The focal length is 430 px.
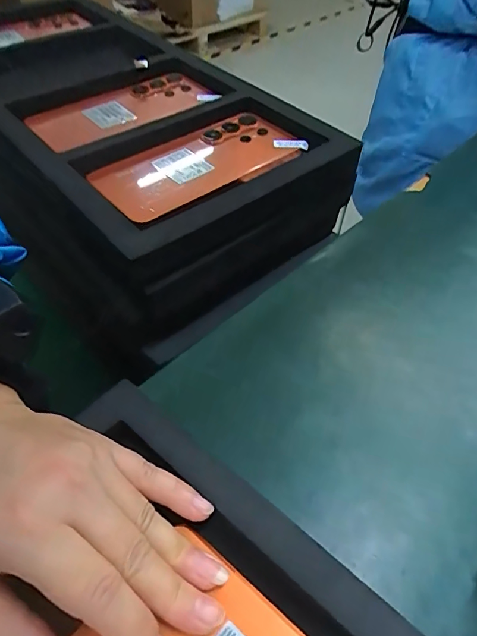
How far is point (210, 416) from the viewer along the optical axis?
0.269 m

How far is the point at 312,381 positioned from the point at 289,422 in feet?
0.113

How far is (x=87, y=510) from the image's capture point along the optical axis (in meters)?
0.173

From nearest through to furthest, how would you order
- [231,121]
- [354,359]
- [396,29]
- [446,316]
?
[354,359]
[446,316]
[231,121]
[396,29]

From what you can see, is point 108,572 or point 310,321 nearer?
point 108,572

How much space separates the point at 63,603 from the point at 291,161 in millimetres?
311

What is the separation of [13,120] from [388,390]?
0.369 meters

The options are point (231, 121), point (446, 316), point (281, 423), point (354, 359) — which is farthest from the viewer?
point (231, 121)

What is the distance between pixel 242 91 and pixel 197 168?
0.447ft

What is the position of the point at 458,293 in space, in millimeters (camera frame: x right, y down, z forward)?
(182, -20, 356)

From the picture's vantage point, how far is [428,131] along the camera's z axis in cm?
76.3

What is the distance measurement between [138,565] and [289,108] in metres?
0.368

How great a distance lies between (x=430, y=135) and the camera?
768 millimetres

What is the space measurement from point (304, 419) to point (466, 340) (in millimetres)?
147

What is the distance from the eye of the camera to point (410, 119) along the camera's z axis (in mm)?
826

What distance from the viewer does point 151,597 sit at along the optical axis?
17.4 centimetres

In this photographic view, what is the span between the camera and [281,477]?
0.244 metres

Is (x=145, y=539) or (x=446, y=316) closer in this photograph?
(x=145, y=539)

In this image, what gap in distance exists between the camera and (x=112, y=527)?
178 mm

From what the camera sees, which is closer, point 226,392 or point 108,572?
point 108,572

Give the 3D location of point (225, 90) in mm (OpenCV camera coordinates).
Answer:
(-13, -231, 436)

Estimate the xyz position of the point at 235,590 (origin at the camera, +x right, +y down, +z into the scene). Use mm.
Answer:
(-1, 121, 191)

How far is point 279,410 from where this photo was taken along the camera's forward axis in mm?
276
